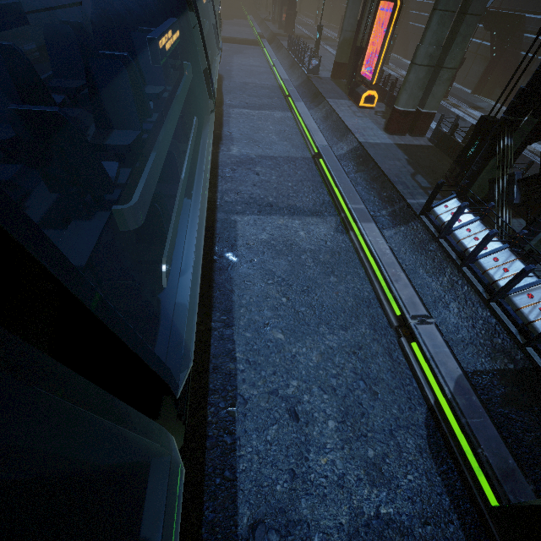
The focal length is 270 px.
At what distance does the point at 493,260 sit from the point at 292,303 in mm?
5391

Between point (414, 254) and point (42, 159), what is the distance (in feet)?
30.4

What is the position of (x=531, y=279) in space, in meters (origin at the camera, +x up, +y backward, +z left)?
(-0.21, -6.46, -6.23)

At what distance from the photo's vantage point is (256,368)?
6176 mm

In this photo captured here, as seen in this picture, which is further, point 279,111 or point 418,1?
point 418,1

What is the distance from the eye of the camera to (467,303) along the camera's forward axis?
7.13m

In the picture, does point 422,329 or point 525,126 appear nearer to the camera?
point 422,329

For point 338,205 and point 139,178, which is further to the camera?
point 338,205

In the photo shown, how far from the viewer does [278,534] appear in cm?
435

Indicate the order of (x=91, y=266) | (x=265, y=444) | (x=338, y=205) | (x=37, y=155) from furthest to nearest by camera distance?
(x=338, y=205) → (x=265, y=444) → (x=91, y=266) → (x=37, y=155)

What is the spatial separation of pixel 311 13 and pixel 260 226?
87.8 m

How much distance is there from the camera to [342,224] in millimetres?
10266

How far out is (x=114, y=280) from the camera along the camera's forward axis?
319 centimetres

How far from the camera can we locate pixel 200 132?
8188mm

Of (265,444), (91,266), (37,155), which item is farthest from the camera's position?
(265,444)

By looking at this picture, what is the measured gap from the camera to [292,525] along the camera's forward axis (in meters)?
4.44

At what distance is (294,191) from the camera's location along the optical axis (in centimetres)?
1156

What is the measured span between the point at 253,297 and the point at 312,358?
2288mm

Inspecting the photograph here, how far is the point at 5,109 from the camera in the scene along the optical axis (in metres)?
3.04

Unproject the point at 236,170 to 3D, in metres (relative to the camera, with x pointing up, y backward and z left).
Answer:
(4.57, -12.34, 1.56)

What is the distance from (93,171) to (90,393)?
181cm

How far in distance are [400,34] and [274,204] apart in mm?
38421

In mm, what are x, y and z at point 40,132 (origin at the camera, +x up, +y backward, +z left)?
(1019, -1995, 1693)
